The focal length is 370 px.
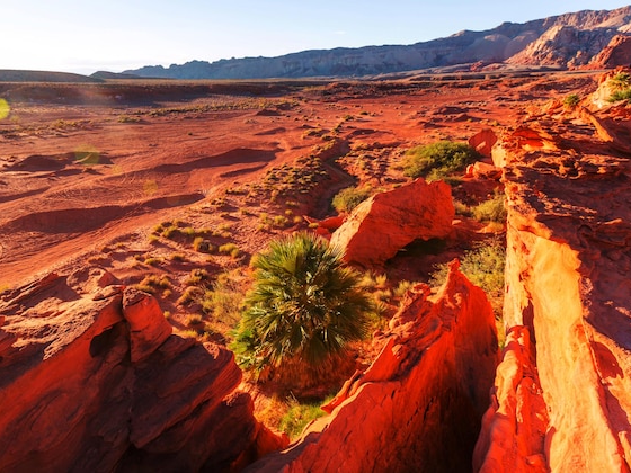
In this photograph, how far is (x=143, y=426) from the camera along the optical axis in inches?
157

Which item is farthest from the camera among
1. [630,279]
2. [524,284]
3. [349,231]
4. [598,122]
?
[349,231]

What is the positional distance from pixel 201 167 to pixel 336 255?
2321 centimetres

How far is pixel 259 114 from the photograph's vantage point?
5370 cm

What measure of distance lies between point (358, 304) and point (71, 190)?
21831 millimetres

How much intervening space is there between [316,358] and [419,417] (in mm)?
2869

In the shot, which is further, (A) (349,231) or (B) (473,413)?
(A) (349,231)

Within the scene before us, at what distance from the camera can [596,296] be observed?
13.9 feet

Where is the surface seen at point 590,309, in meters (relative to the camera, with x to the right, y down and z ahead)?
(3.06, 0.81, 4.08)

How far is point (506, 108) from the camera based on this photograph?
1791 inches

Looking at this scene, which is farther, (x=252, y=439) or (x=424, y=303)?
(x=424, y=303)

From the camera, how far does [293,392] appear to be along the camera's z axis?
24.3ft

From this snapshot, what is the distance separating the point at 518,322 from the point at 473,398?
5.45ft

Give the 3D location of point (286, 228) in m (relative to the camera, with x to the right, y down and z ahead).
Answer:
(-1.34, -0.40, 17.02)

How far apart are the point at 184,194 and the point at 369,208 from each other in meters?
15.0

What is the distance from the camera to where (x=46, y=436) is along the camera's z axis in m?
3.49

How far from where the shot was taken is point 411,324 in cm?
574

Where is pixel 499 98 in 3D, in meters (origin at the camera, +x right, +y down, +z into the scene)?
(27.29, -20.46, 54.35)

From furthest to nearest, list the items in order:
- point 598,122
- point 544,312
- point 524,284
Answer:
point 598,122 > point 524,284 > point 544,312

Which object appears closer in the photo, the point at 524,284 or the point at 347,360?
the point at 524,284

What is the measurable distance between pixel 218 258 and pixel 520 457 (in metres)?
12.7

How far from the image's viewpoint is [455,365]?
5.66 m

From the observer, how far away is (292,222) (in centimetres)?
1760
